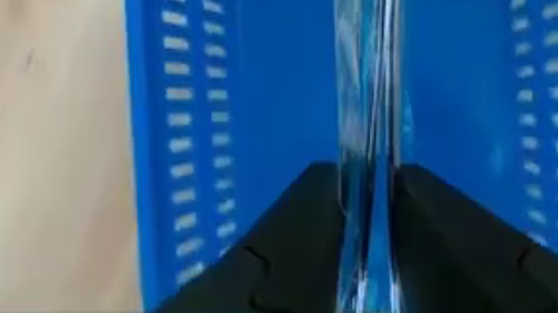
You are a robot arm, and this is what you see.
What's nearer the camera in this picture, point 390,122 or the blue tray at 173,124? Answer in a sentence.
Of point 390,122 and the blue tray at 173,124, the lower depth value goes to point 390,122.
How far is point 22,92 beyond point 513,134 as seen from the camera in mm? Roughly is fine. Answer in a sentence.
The distance from the camera to point 22,92 minus the distance to point 513,134 comes out to 34 millimeters.
What's the z-distance of point 232,276 from the camera in mm? Roughly is fine. Tell me briefly.
The photo places point 232,276 at a depth of 70 millimeters.
Estimate the camera's range to point 57,261. Answer in mm. Roughly is fine. Tell me briefly.
The distance from the camera to point 57,261 is 226 millimeters.
Work out how far point 118,94 is from the camera's viewpoint. Answer in mm. Roughly is fine. Tell me briefly.
By my estimate, point 118,94 is 219 millimeters from the camera.
In this picture, how far from the camera is point 329,286 in mm? Roughly is fine. Answer in a sentence.
In this image, the depth of point 329,286 is roughly 81 millimeters.
Please compute the straight-line distance between point 390,122 and the blue tray at 173,124. Answer in mm. Roughly is fine. Tell me briefly.
Point 390,122 and the blue tray at 173,124 are 79 millimeters apart.
